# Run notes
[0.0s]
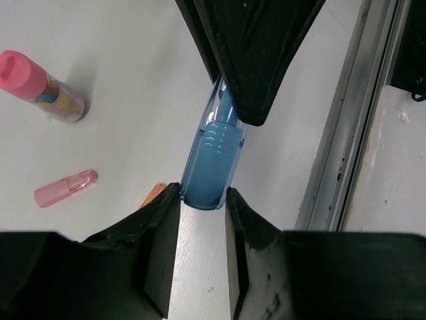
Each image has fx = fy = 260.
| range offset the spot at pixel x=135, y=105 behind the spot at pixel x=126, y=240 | 31 cm |
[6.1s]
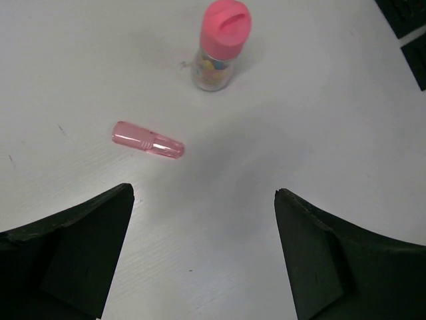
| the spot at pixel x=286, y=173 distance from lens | 35 cm |
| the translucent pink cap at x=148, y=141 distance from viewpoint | 31 cm |
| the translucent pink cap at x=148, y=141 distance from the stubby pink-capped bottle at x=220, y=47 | 14 cm |
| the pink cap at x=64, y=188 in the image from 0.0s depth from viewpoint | 36 cm |
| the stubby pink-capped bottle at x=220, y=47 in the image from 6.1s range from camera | 22 cm |
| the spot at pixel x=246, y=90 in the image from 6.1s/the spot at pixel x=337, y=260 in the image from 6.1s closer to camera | the spot at pixel x=337, y=260 in the image from 6.1s |
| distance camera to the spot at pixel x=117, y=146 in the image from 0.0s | 38 cm |
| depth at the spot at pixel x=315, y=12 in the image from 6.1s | 37 cm |
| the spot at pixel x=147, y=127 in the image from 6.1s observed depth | 32 cm |
